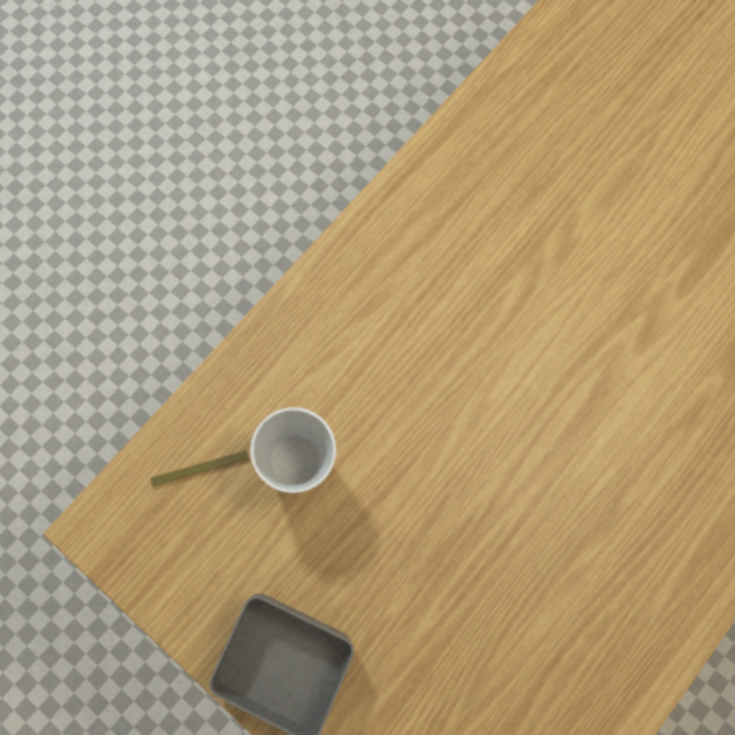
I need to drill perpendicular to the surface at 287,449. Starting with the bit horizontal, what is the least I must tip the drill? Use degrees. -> 90°
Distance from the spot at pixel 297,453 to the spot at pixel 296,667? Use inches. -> 9 inches
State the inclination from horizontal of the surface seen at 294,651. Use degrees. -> 0°
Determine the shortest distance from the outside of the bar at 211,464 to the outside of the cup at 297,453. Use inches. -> 1 inch
